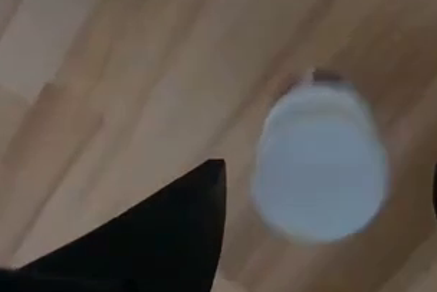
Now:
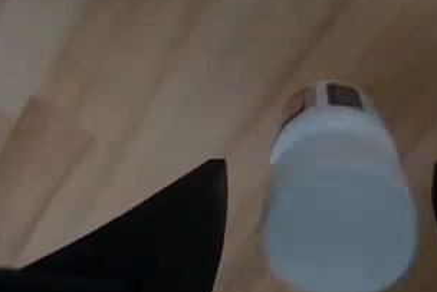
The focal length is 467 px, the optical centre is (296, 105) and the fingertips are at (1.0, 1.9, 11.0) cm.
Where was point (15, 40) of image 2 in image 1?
[33, 32]
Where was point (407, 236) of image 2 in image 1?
[376, 193]
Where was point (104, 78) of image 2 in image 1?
[113, 66]
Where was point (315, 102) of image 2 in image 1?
[302, 87]
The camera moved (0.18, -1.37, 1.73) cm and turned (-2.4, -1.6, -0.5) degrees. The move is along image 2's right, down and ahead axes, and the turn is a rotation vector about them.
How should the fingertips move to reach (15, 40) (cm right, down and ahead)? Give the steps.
Match in image 1: (33, 32)
Lens distortion: small
Corrected for the turn = (33, 32) rotated by (2.4, 1.6, 0.5) degrees = (49, 11)
Disparity in x = 49 − 15 = 34 px
Pixels from centre = 49 − 296 = -247 px
Depth = (focal length × move right − pixels from centre × move ahead) ÷ disparity = (467 × 0.18 − (-247) × 1.73) ÷ 34 = (84.06 − (-427.31)) ÷ 34 = 511.37 ÷ 34 = 15.0 cm
Right of the camera = (x − centre x) × depth ÷ focal length = (15 − 296) × 15.0 ÷ 467 = -9.0 cm
Down from the camera = (y − centre y) × depth ÷ focal length = (40 − 105) × 15.0 ÷ 467 = -2.1 cm
From the fingertips = (right, down, depth) − fingertips = (-9.0, -2.1, 15.0) − (1.0, 1.9, 11.0) = (-10.0, -4.0, 4.0) cm
Between the fingers? no
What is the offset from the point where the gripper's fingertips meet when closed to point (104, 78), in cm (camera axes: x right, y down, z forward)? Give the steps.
Match in image 1: (113, 66)
Lens distortion: small
Corrected for the turn = (113, 66) rotated by (2.4, 1.6, 0.5) degrees = (128, 45)
Disparity in y = 45 − 78 = -33 px
Pixels from centre = 45 − 105 = -60 px
Depth = (focal length × move down − pixels from centre × move ahead) ÷ disparity = (467 × (-1.37) − (-60) × 1.73) ÷ (-33) = (-639.79 − (-103.8)) ÷ (-33) = -535.99 ÷ (-33) = 16.2 cm
Right of the camera = (x − centre x) × depth ÷ focal length = (104 − 296) × 16.2 ÷ 467 = -6.7 cm
Down from the camera = (y − centre y) × depth ÷ focal length = (78 − 105) × 16.2 ÷ 467 = -0.9 cm
From the fingertips = (right, down, depth) − fingertips = (-6.7, -0.9, 16.2) − (1.0, 1.9, 11.0) = (-7.7, -2.8, 5.2) cm
Between the fingers? no
